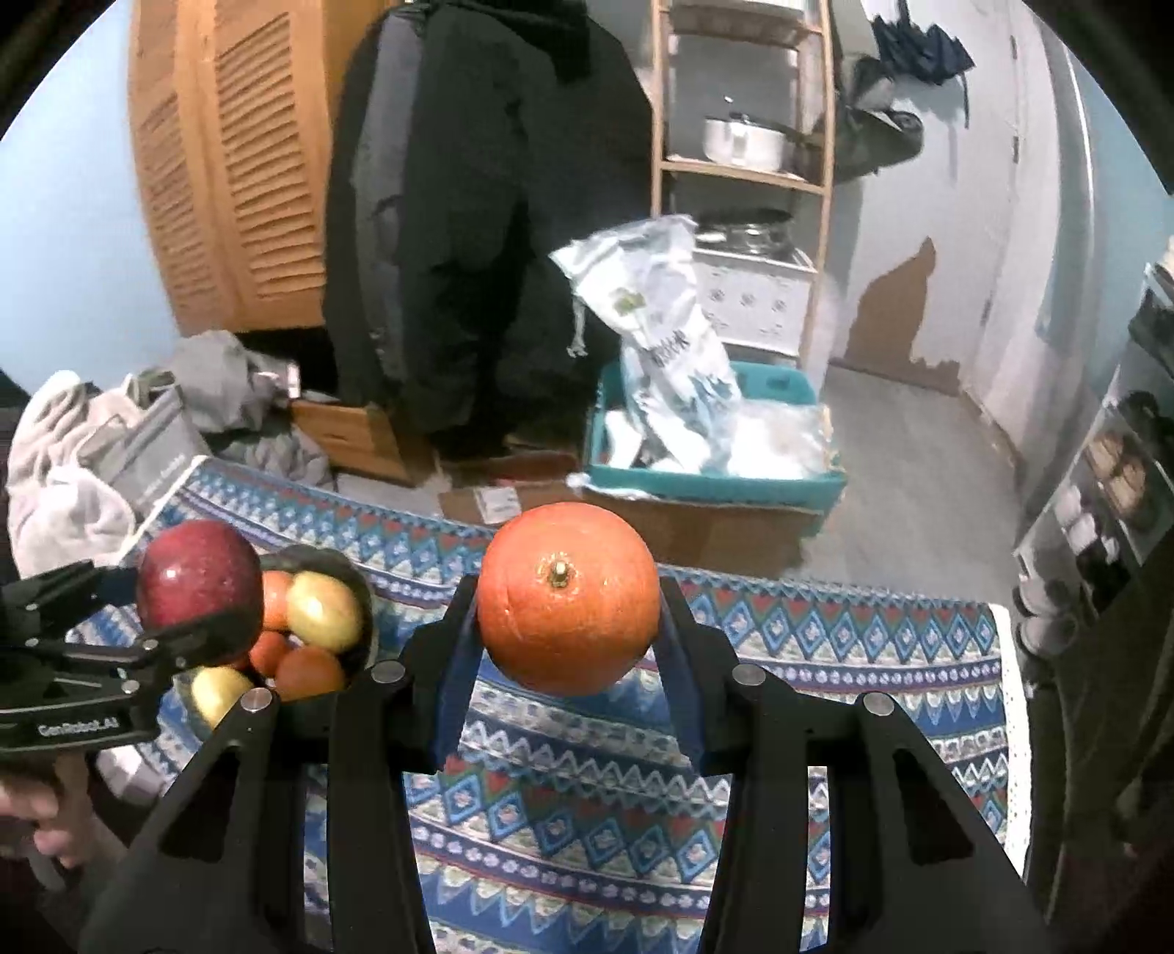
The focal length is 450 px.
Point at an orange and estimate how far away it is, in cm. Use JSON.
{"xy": [569, 599], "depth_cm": 8.9}
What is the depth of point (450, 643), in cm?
8.6
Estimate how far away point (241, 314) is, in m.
0.802
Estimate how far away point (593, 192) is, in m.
0.554
